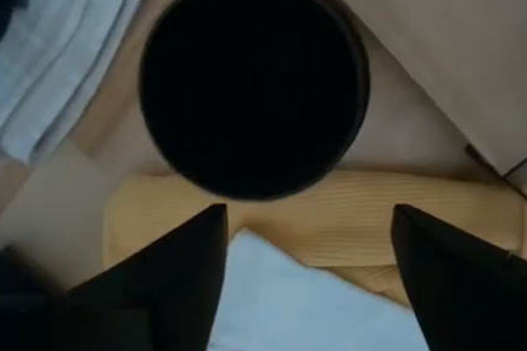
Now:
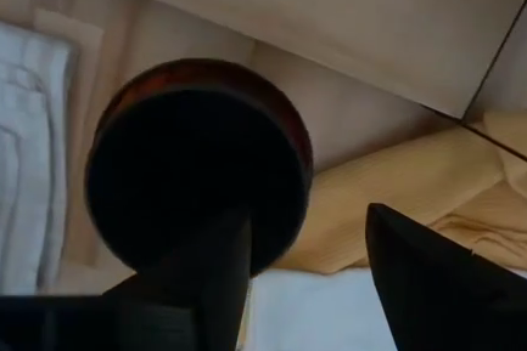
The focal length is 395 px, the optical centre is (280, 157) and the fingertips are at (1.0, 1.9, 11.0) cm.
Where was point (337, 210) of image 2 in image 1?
[344, 210]
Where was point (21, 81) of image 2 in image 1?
out of view
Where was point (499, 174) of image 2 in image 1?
[516, 242]
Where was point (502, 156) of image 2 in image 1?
out of view
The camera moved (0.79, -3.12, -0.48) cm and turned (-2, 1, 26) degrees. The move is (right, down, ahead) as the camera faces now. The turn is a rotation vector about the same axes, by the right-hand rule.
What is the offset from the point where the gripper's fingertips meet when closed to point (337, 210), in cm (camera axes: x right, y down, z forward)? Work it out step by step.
In image 1: (344, 210)
Lens distortion: small
Corrected for the turn = (344, 210) rotated by (2, -1, -26) degrees = (351, 165)
Parallax in y = 165 - 210 = -45 px
Pixels from centre = 165 - 157 = 8 px
Depth = (focal length × move down - pixels from centre × move ahead) / parallax = (395 × (-3.12) - 8 × (-0.48)) / (-45) = (-1232.4 - (-3.84)) / (-45) = -1228.56 / (-45) = 27.3 cm
Right of the camera = (x - centre x) × depth / focal length = (337 - 280) × 27.3 / 395 = 3.9 cm
Down from the camera = (y - centre y) × depth / focal length = (210 - 157) × 27.3 / 395 = 3.7 cm
Offset = (right, down, depth) - fingertips = (3.9, 3.7, 27.3) - (1.0, 1.9, 11.0) = (2.9, 1.8, 16.3) cm
Between the fingers? no
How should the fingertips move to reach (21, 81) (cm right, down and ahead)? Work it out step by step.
In image 1: out of view, so can't triangulate
Estimated depth ≈ 24.0 cm
Right of the camera ≈ -15.9 cm
Down from the camera ≈ -4.7 cm
Offset = (right, down, depth) - fingertips = (-15.9, -4.7, 24.0) - (1.0, 1.9, 11.0) = (-16.9, -6.6, 13.0) cm
Between the fingers? no
